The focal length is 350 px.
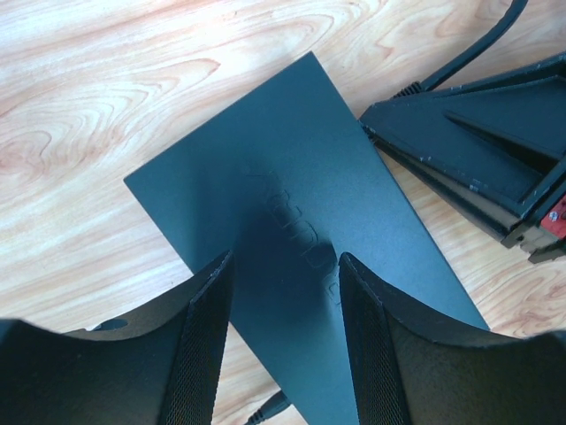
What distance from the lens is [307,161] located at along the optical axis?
153mm

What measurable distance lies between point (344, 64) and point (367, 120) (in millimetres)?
38

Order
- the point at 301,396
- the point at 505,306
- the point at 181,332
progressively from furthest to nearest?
the point at 505,306 > the point at 301,396 > the point at 181,332

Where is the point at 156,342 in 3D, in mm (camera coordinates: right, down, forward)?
(-25, 23, 63)

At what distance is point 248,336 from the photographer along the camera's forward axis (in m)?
0.157

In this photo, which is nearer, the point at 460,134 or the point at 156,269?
the point at 460,134

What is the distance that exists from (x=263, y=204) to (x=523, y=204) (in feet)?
0.321

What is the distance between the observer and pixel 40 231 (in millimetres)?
167

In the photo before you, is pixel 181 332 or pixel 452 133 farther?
pixel 452 133

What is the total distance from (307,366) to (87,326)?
113mm

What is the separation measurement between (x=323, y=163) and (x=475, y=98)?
0.068 meters

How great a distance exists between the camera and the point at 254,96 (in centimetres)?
14.9

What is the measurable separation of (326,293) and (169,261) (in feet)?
0.265

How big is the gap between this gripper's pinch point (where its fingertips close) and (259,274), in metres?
0.015

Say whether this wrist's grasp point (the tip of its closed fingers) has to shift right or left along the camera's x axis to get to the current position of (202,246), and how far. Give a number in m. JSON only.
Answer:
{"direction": "left", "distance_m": 0.037}

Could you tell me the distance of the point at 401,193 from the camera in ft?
0.523

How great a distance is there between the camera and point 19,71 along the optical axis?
161mm

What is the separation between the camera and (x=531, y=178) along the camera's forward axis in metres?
0.125

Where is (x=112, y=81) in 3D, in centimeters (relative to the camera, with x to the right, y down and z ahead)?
(-8.5, -6.4, 16.6)

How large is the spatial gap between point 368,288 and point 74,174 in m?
0.149

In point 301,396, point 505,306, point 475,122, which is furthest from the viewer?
point 505,306

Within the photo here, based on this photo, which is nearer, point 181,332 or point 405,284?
point 181,332

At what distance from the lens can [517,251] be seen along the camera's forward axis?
0.638 feet

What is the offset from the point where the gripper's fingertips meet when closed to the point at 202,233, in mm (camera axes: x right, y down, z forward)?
(-37, -12, 2)

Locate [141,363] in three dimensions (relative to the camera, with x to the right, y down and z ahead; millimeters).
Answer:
(-24, 24, 56)

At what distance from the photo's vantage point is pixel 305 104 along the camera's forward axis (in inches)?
5.96

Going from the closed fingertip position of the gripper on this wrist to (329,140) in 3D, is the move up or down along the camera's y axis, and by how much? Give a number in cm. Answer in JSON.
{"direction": "up", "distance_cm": 5.4}
